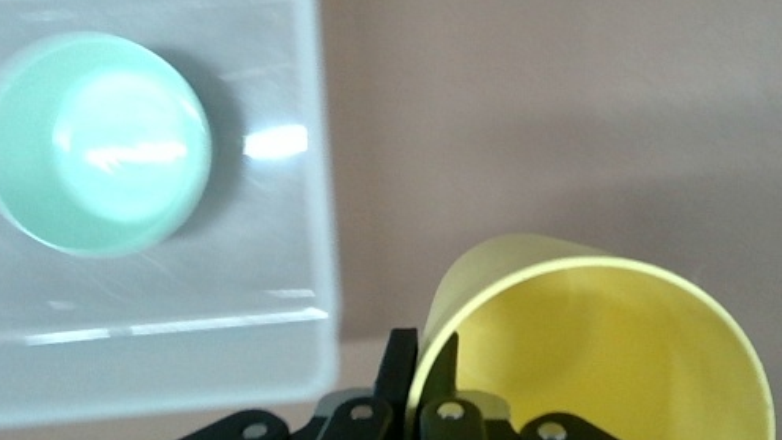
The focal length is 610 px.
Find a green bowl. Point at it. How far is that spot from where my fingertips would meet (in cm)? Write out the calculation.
Where the fingertips would meet: at (420, 389), depth ≈ 16.4 cm
Green bowl: at (95, 142), depth ≈ 36.8 cm
Forward = object depth - fingertip depth = 36.8 - 16.4 = 20.4 cm
Right of the fingertips ≈ -21.0 cm
Down from the fingertips ≈ -7.2 cm
Distance = √(forward² + right² + down²) = √(20.4² + (-21.0)² + (-7.2)²) = 30.1 cm
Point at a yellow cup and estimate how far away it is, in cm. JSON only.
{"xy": [582, 331], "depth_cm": 20.1}
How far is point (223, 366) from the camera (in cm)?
32.7
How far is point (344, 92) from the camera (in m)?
0.38
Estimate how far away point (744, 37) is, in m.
0.40
